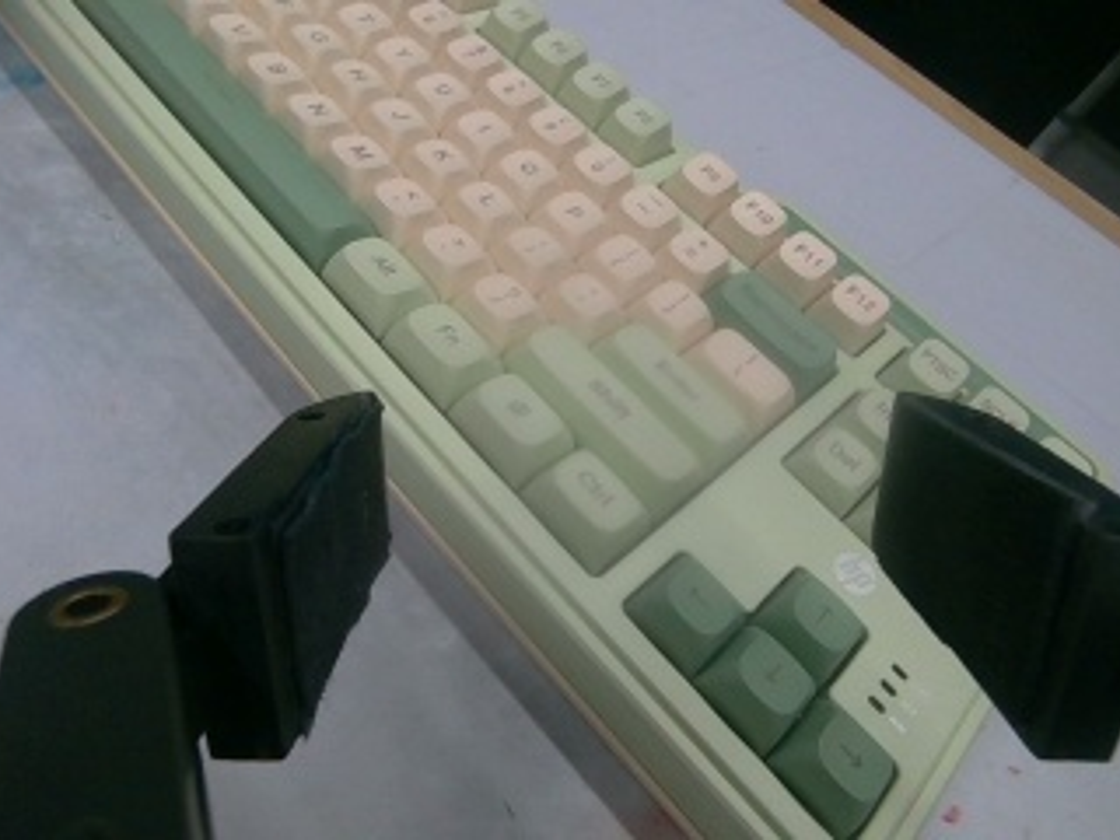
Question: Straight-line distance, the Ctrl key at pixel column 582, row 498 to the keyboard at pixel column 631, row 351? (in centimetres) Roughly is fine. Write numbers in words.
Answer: Four centimetres

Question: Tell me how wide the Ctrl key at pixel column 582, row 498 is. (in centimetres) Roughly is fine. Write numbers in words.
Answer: Two centimetres

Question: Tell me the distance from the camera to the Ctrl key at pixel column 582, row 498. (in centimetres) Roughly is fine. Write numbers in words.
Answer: Fifteen centimetres

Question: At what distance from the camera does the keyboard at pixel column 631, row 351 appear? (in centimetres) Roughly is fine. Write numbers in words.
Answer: Eighteen centimetres

